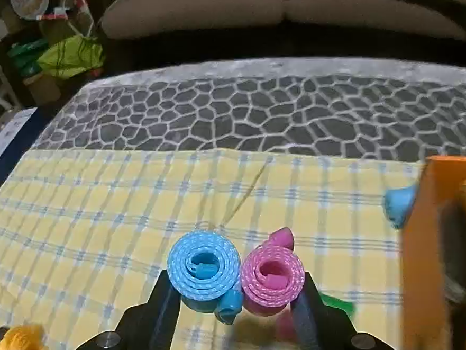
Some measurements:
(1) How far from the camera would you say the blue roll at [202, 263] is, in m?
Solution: 0.111 meters
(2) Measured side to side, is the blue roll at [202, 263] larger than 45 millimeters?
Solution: no
